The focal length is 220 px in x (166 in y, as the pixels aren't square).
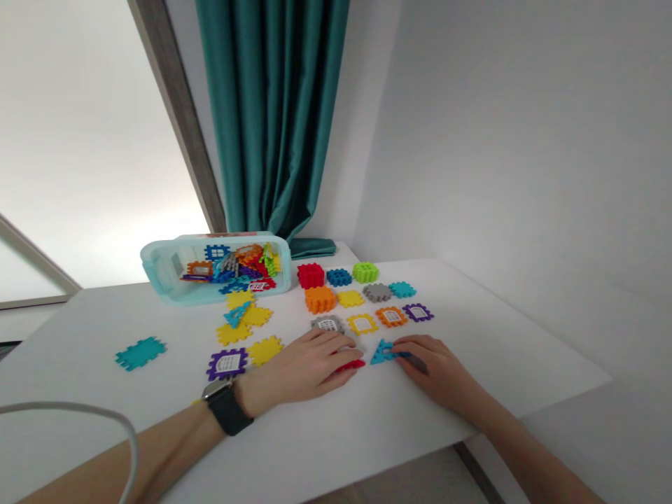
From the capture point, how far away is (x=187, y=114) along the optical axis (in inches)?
27.80

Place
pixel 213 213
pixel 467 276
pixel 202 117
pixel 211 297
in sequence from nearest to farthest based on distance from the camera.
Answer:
pixel 211 297, pixel 467 276, pixel 202 117, pixel 213 213

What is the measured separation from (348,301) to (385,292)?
8.8cm

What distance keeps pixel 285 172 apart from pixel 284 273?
617 mm

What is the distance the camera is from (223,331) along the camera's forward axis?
1.268 ft

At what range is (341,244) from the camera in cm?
127.3

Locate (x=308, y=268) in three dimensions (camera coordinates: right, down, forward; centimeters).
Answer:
(-6.3, 5.1, 50.4)

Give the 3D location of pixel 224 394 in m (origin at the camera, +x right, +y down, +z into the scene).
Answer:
(-0.121, 0.207, 0.240)

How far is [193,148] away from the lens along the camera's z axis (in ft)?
2.58

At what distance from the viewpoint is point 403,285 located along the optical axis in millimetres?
529

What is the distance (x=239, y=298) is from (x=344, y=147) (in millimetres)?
986

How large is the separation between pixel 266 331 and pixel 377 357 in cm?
20.0

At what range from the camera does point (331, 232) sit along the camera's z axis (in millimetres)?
1285

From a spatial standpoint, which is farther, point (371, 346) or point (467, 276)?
point (467, 276)

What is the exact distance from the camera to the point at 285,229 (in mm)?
1065

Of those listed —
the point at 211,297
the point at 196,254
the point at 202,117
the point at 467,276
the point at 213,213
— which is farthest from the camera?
the point at 213,213

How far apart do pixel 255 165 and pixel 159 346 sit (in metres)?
0.72

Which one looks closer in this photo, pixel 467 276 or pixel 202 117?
pixel 467 276

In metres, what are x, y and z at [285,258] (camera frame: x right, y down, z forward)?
(-0.101, 0.017, 0.442)

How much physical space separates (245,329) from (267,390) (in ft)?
0.55

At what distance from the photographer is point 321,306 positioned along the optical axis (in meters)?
0.43

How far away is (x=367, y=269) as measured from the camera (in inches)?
20.74
